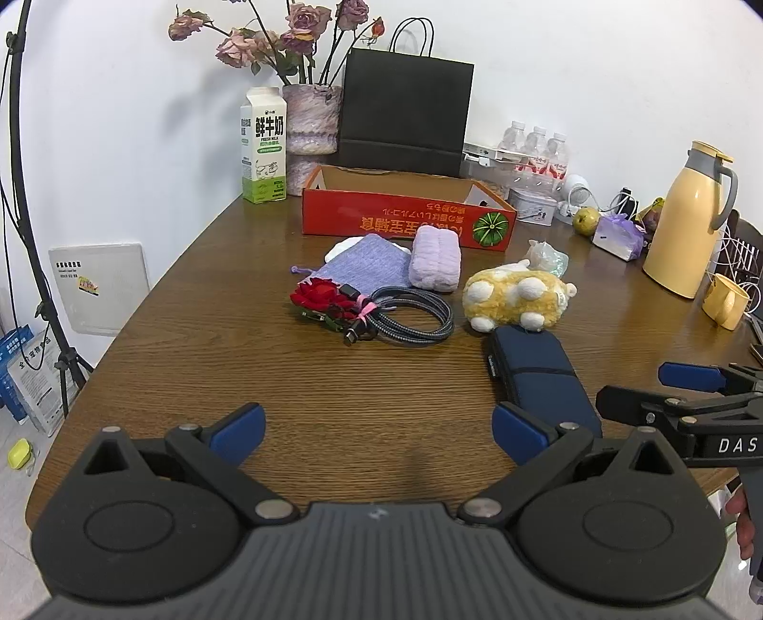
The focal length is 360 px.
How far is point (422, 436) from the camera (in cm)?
23.1
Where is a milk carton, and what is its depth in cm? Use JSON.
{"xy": [263, 112], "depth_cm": 55.4}
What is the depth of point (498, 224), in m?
0.52
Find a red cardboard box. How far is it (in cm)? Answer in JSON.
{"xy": [343, 201], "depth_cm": 48.6}
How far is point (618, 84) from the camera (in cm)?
65.1
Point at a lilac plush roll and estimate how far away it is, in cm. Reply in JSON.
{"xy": [435, 257], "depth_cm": 37.9}
